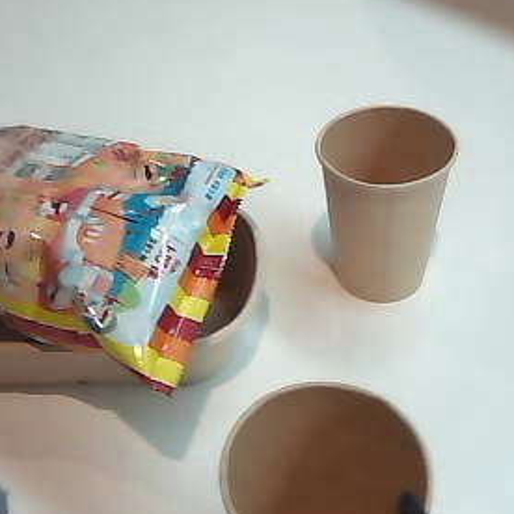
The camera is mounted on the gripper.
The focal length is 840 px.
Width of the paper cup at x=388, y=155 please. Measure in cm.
About 5.8cm
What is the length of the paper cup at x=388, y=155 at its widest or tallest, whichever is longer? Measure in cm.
About 10.9cm
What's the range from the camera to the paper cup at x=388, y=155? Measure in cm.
About 47.9cm
